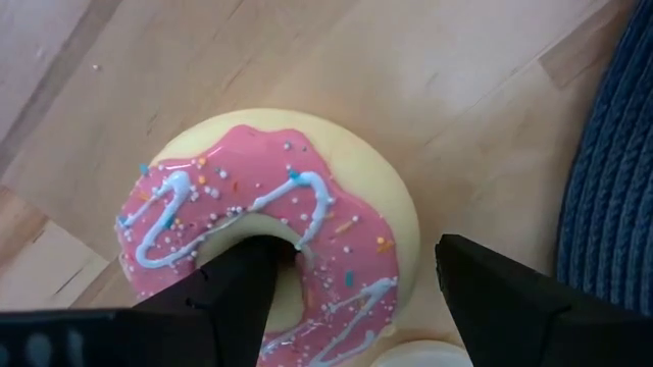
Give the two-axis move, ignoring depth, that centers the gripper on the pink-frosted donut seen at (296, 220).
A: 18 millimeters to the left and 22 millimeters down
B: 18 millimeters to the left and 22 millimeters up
B

